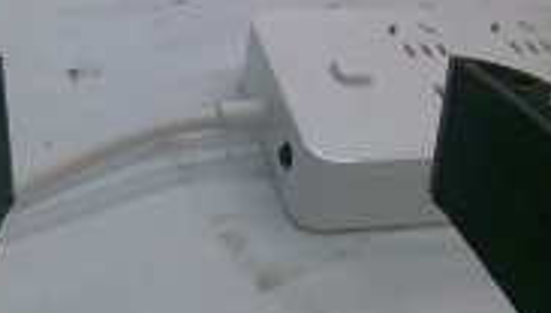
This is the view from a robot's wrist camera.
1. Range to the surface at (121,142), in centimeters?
20.9
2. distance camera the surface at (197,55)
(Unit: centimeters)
27.6
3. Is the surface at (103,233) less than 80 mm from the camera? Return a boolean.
false
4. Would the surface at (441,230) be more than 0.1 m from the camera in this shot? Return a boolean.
true
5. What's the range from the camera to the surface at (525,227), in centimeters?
9.4
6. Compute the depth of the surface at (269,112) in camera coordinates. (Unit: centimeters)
22.6
